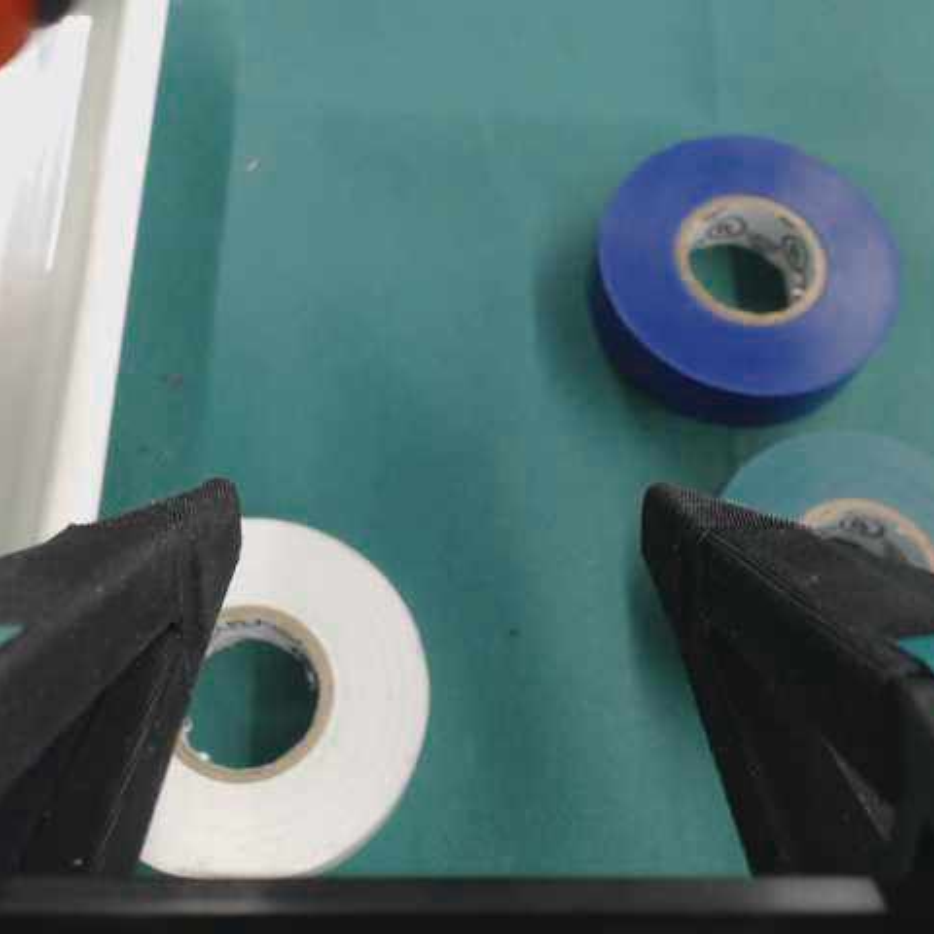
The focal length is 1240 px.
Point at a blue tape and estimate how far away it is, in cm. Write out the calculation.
Location: (740, 368)
Edges: (605, 214), (875, 349)
Size in the image = √((875 - 605)² + (349 - 214)²) = 302 px
Real size ≈ 7.2 cm
Distance from the camera = focal length × real size / size in the image = 1240 × 7.2 / 302 = 29.6 cm
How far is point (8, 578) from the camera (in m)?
0.119
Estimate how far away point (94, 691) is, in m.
0.116
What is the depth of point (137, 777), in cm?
13.2
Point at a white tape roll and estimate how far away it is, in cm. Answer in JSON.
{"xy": [290, 816], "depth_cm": 24.4}
